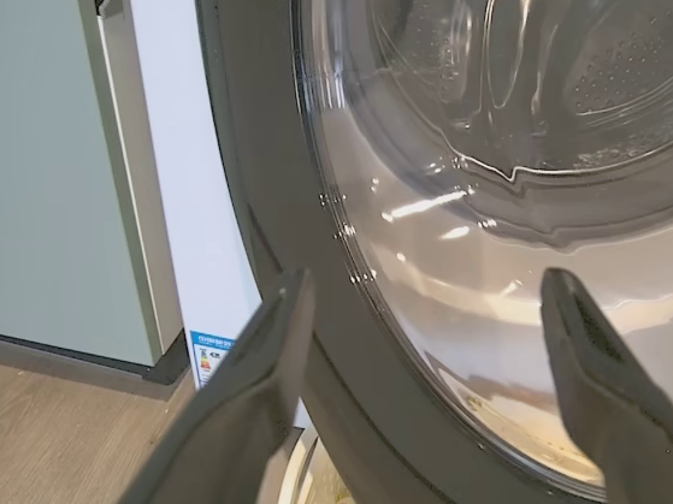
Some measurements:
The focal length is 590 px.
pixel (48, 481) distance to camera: 653mm.
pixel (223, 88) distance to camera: 375mm.
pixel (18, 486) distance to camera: 649mm.
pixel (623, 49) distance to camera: 349mm.
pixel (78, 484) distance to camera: 647mm.
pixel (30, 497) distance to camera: 640mm.
